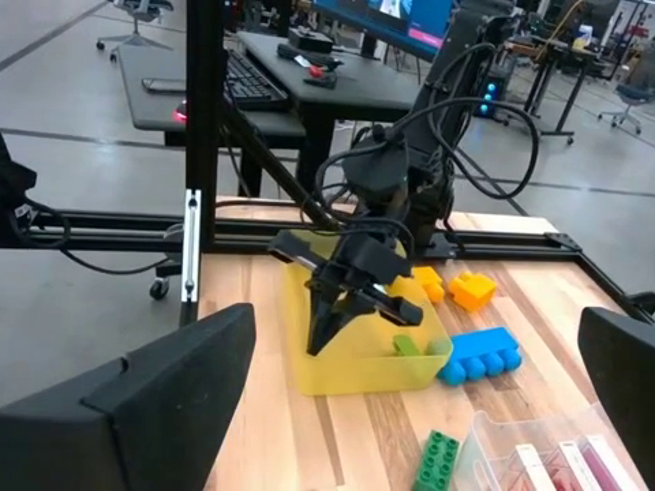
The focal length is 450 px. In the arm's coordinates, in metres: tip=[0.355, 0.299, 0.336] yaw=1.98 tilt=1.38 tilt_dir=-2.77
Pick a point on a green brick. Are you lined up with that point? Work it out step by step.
Green brick: pixel (440, 449)
Spot straight below the gripper: below the picture
Error right in the picture ~ 0.120 m
Error up in the picture ~ 0.200 m
Picture right, in the arm's axes = (cos(yaw), sin(yaw)) = (cos(1.98), sin(1.98)) = (-0.398, 0.917)
Picture up, in the arm's axes = (-sin(yaw), cos(yaw)) = (-0.917, -0.398)
Move = error right * picture right + error up * picture up = 0.120 * (-0.398, 0.917) + 0.200 * (-0.917, -0.398) = (-0.231, 0.030) m
Goal = tip + move = (0.355, 0.299) + (-0.231, 0.030) = (0.124, 0.329) m
Distance to move = sqrt((-0.231)**2 + 0.030**2) = 0.233 m
Lined up (within 0.02 m)? 0.233 >= 0.02, so no
